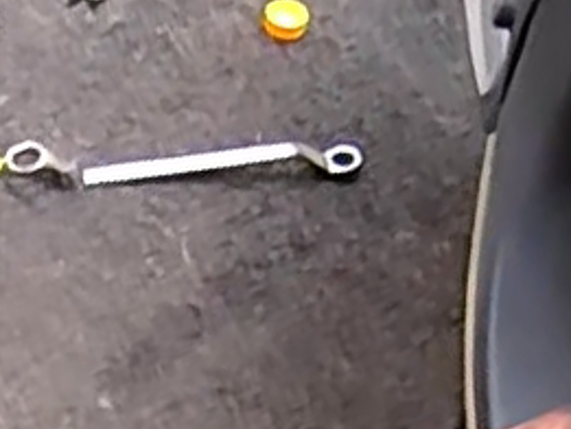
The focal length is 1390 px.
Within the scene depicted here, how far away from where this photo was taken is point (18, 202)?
1.125m

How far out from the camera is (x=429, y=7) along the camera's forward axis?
1.395m

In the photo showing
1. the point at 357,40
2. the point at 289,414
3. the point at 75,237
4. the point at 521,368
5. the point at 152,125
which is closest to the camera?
the point at 521,368

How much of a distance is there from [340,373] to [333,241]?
0.143 meters

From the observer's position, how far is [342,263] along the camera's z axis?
3.719 ft

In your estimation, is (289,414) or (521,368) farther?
(289,414)

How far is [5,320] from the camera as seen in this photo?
103.5 cm

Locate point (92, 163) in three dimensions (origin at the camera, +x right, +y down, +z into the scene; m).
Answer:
(-0.163, -0.044, 1.170)

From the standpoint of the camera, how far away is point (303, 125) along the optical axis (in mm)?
1245

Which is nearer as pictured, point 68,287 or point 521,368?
point 521,368

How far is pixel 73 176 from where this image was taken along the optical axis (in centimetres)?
115.0

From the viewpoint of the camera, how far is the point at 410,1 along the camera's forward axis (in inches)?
55.00

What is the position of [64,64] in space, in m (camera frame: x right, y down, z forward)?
(-0.201, -0.136, 1.260)

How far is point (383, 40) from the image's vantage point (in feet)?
4.430

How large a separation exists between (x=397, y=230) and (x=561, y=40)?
54.4 cm

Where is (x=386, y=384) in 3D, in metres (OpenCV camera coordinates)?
(0.075, 0.126, 1.041)

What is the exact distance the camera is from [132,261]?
1093mm

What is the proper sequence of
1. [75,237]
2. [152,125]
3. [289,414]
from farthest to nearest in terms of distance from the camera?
[152,125], [75,237], [289,414]

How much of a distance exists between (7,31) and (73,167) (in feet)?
0.667

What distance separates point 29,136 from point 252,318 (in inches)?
10.36

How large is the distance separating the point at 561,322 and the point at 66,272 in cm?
53.9

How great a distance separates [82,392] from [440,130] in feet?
1.443

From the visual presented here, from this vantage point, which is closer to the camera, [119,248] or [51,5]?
[119,248]
